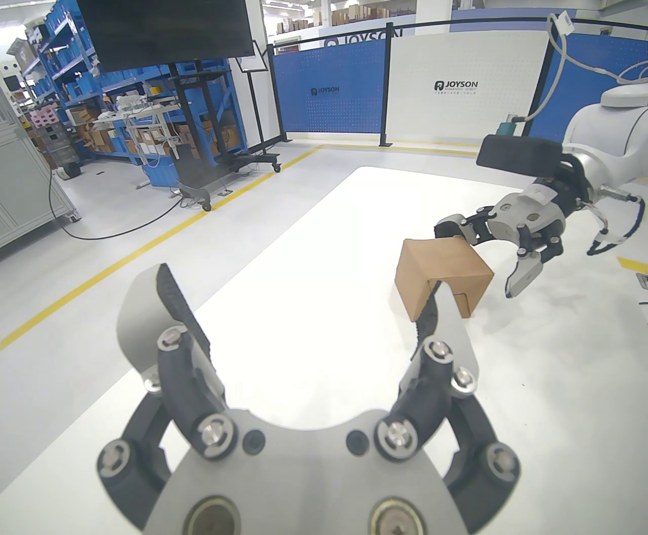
Q1. In terms of depth, which comes first from the camera: the point at column 405, row 86 or the point at column 476, row 65? Use a full sentence.
A1. Of the point at column 405, row 86 and the point at column 476, row 65, the lower depth value goes to the point at column 476, row 65.

Q2. What's the camera's distance to the point at column 157, row 349? Use a full sentence.
A2. The camera sees the point at column 157, row 349 at a depth of 0.08 m.

Q3. Guess how far the point at column 198, row 298 is from the lens. Use a full sentence.
A3. The depth of the point at column 198, row 298 is 1.25 m.

